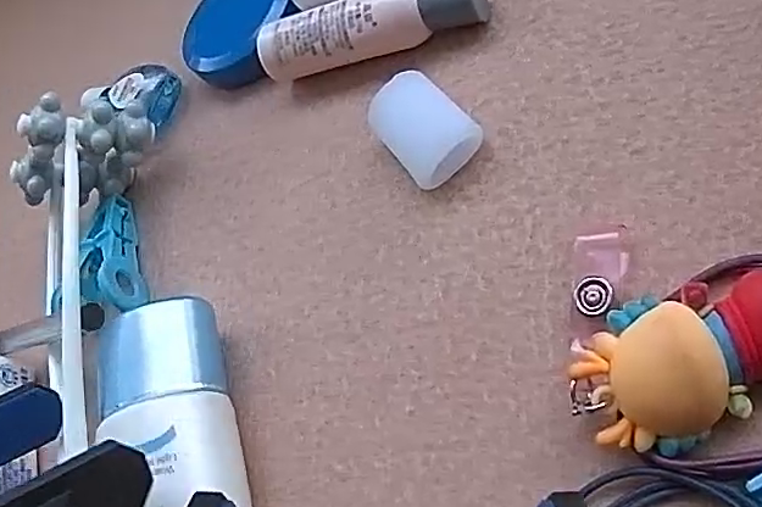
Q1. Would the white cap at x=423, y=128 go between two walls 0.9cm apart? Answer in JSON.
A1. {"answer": false}

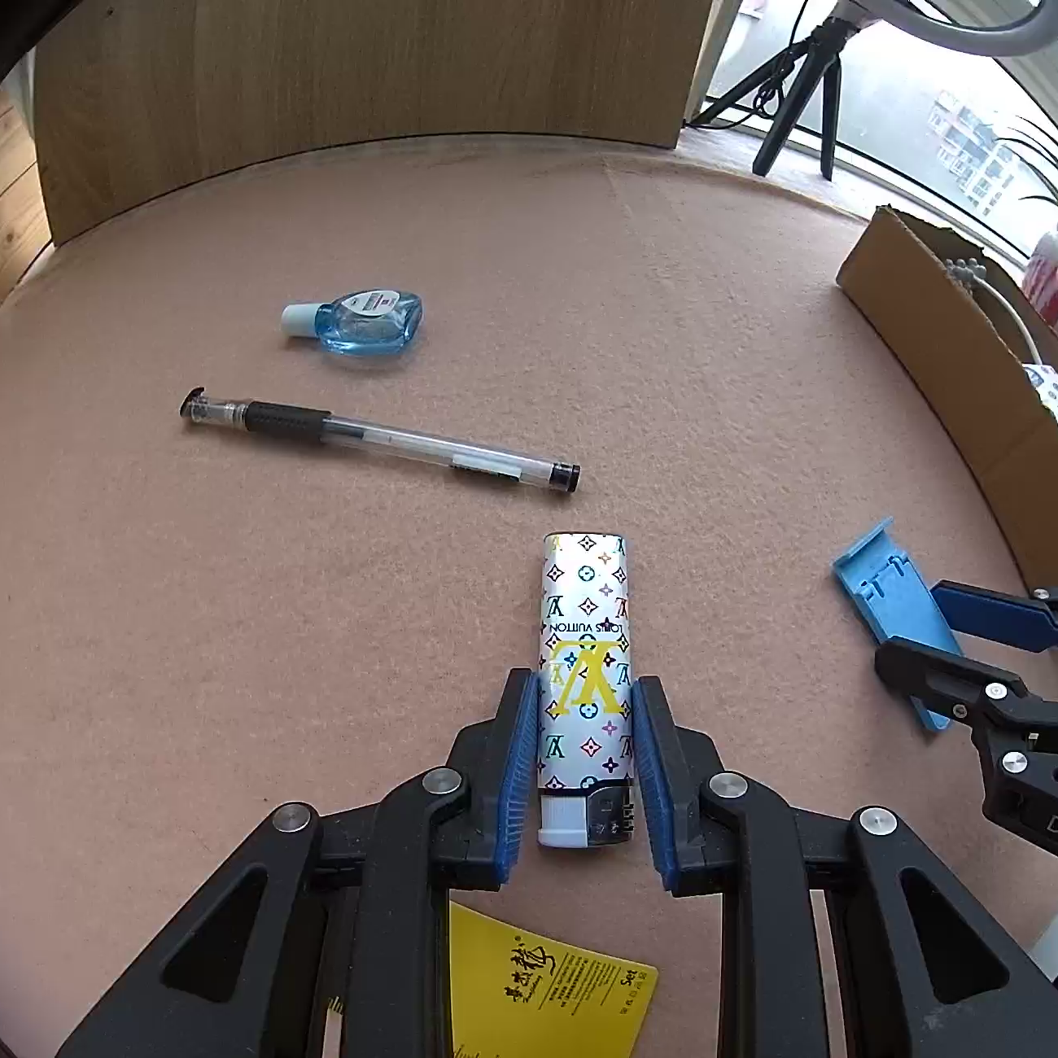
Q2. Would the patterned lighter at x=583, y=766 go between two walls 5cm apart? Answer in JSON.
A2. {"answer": true}

